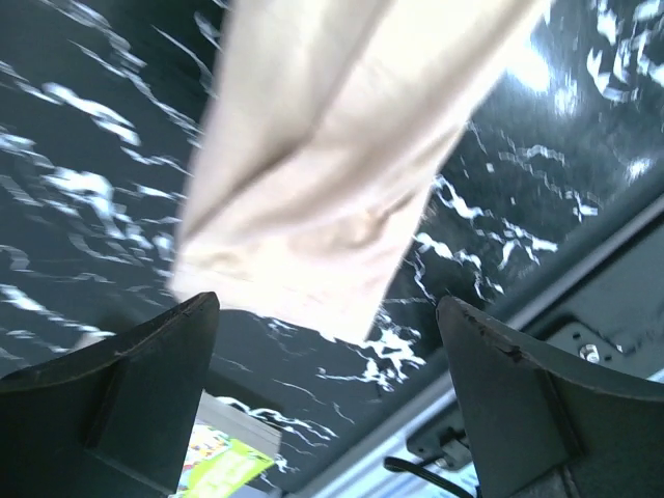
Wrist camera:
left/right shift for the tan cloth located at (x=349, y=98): Right: 0.4 inches.
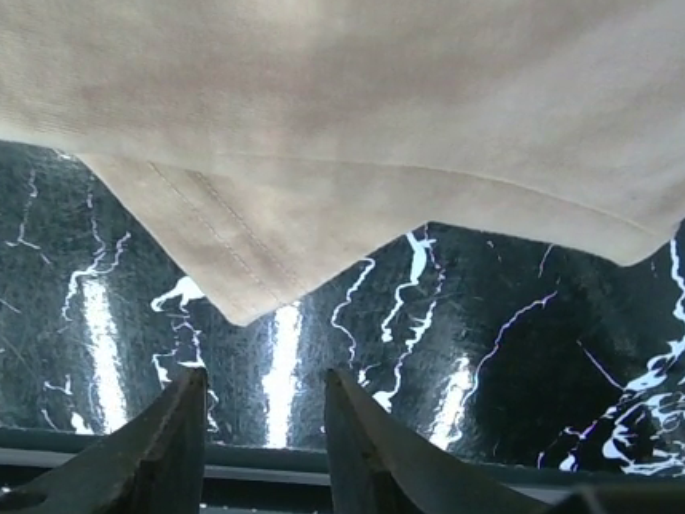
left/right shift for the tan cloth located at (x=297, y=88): Right: 0.3 inches.
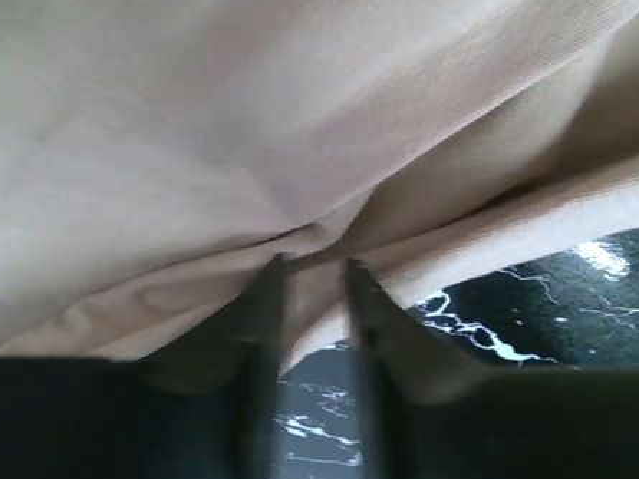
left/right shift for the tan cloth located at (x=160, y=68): Left: 1.5 inches.
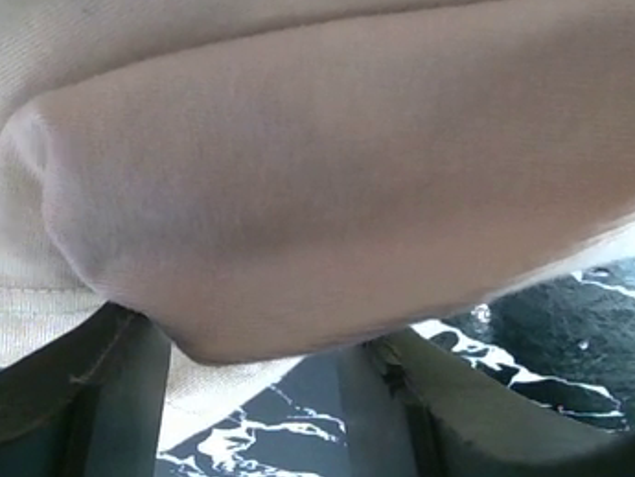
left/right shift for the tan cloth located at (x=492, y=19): Right: 1.4 inches.
